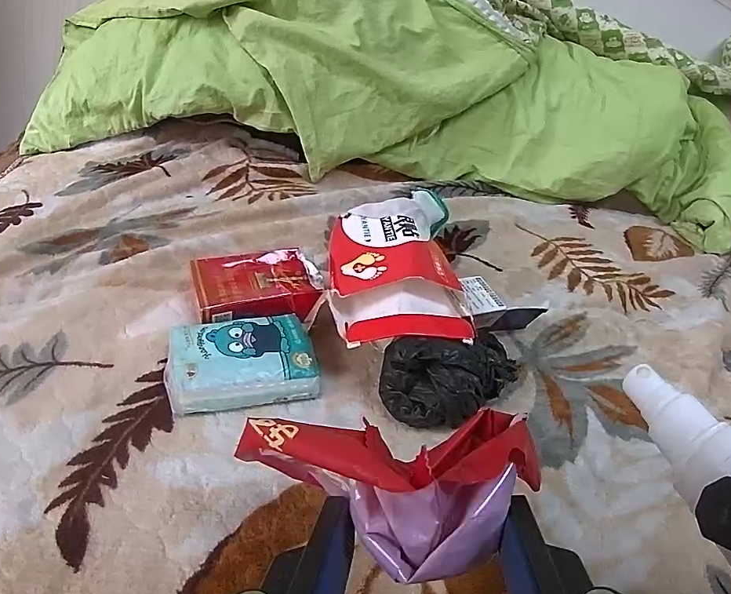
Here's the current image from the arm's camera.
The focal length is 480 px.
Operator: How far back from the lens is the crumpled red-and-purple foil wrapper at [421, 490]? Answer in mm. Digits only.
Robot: 102
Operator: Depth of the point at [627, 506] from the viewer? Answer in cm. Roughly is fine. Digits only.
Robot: 20
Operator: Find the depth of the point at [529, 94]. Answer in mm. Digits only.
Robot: 597
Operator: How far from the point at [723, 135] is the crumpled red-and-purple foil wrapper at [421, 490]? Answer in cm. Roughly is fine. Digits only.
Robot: 81
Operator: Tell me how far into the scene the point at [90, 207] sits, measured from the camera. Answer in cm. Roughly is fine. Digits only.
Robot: 42
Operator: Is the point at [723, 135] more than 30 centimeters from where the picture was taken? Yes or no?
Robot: Yes
